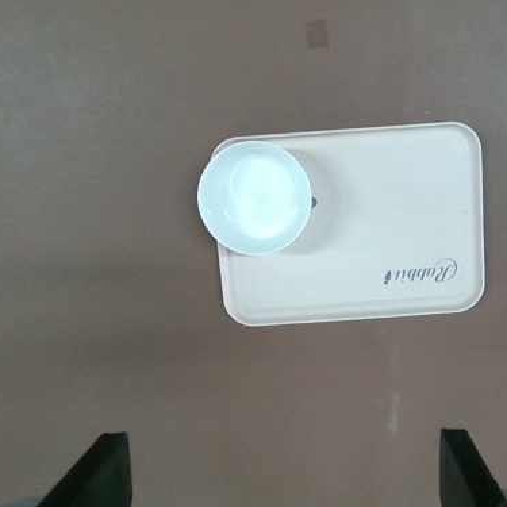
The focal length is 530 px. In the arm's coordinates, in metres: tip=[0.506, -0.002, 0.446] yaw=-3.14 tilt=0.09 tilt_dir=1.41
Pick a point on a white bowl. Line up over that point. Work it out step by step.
White bowl: pixel (254, 196)
Spot straight below the gripper: (317, 228)
Gap right in the picture ≈ -0.069 m
Gap up in the picture ≈ 0.040 m
Picture right, in the arm's axes = (cos(yaw), sin(yaw)) = (cos(-3.14), sin(-3.14)) = (-1.000, -0.002)
Picture up, in the arm's axes = (-sin(yaw), cos(yaw)) = (0.002, -1.000)
Move = gap right * picture right + gap up * picture up = -0.069 * (-1.000, -0.002) + 0.040 * (0.002, -1.000) = (0.069, -0.040) m
New position = tip + move = (0.506, -0.002) + (0.069, -0.040) = (0.575, -0.042) m
Distance to move = sqrt(0.069^2 + (-0.040)^2) = 0.080 m
Lined up already (within 0.02 m)? 0.080 >= 0.02, so no
